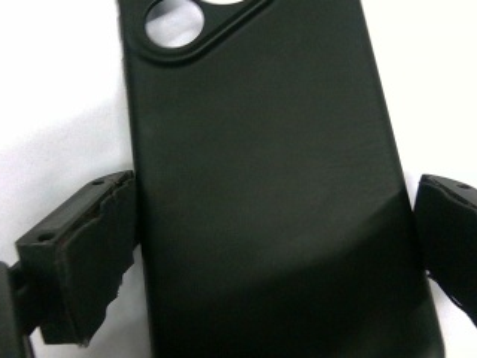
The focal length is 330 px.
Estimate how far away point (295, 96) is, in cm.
9.8
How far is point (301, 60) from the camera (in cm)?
9.6
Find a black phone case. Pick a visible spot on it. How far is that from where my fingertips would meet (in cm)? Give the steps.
Where the fingertips would meet: at (272, 200), depth ≈ 11.4 cm
Black phone case: at (282, 264), depth ≈ 8.3 cm
Ahead = object depth - fingertip depth = 8.3 - 11.4 = -3.1 cm
Right of the fingertips ≈ 0.0 cm
Down from the fingertips ≈ 1.4 cm
Straight-line distance = sqrt(ahead^2 + right^2 + down^2) = sqrt((-3.1)^2 + 0.0^2 + 1.4^2) = 3.4 cm
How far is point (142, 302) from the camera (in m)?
0.091
